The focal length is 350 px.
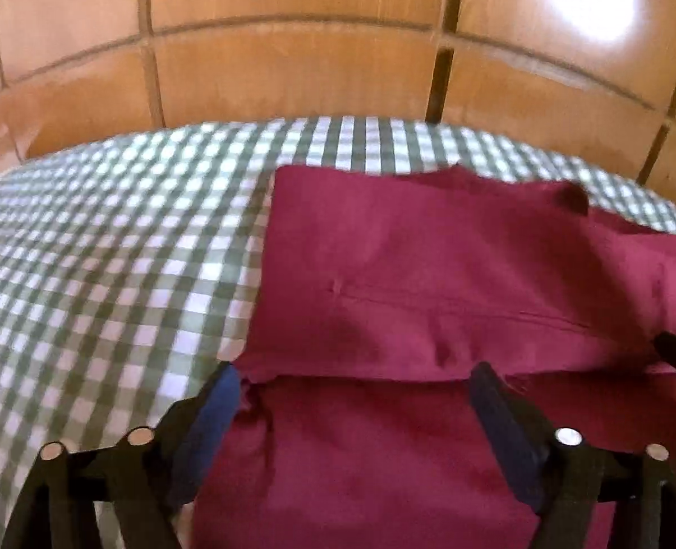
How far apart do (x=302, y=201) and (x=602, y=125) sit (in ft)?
1.499

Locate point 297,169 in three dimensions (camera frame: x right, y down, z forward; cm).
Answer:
(-3.1, -8.0, 25.3)

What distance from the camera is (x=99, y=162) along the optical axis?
1.071 feet

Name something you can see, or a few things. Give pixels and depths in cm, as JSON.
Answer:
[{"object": "dark red garment", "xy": [440, 296], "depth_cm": 18.2}, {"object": "green-and-white checked cloth", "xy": [76, 285], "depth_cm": 21.1}]

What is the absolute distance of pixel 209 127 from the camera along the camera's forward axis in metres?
0.372

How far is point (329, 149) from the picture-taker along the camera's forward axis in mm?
334

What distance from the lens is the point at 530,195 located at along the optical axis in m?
0.284

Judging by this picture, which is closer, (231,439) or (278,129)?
(231,439)

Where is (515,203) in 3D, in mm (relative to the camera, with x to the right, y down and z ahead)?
(138, -56, 239)

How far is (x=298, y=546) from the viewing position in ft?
0.364

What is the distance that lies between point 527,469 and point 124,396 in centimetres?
19.4

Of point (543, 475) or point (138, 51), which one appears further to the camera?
point (138, 51)

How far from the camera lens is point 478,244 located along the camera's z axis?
0.679 feet

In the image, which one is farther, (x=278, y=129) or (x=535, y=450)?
(x=278, y=129)

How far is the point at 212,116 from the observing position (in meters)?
0.410

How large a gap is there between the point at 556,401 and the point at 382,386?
0.099m

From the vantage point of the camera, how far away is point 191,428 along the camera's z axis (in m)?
0.075

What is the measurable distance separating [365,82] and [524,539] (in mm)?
448
